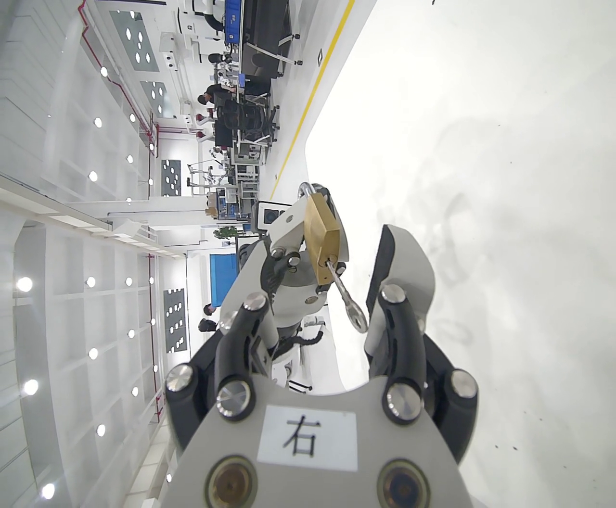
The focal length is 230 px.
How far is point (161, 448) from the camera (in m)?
5.225
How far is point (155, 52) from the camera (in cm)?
458.9
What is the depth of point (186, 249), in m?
6.229
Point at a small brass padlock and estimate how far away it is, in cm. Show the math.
Location: (322, 235)
Opposite edges: (321, 194), (321, 285)
Size in the image = 285 - 194 = 91 px
True size: about 6.4 cm
Depth = focal length * true size / size in the image = 230 * 6.4 / 91 = 16.2 cm
